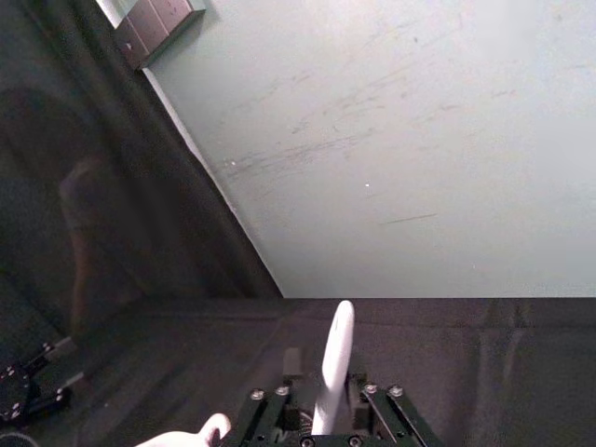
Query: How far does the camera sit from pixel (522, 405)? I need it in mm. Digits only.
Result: 267
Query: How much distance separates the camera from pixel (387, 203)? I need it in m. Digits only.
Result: 0.744
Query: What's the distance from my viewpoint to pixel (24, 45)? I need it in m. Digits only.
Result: 0.791
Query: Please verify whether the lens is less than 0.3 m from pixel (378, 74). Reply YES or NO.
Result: NO
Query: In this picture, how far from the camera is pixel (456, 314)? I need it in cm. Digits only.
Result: 36.8
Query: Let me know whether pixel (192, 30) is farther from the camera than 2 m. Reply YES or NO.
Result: NO
